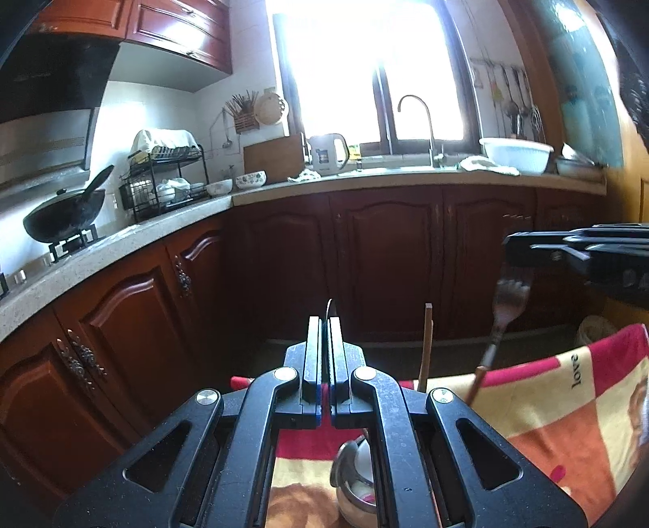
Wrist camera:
From this vantage point, how far off is the spot at [382, 78]? About 1.122 m from the camera.
how far away is the spot at [286, 293] from the camera in this shot I'd say 1.072 m.
Find which of the spot at [152, 362] and the spot at [196, 269] lies farther from the camera. The spot at [196, 269], it's more distant.
Please identify which of the spot at [172, 181] and the spot at [224, 353] is nearest the camera. The spot at [224, 353], I think.
Between the spot at [224, 353] and the spot at [196, 269], what's the distance? Approximately 0.347 m.
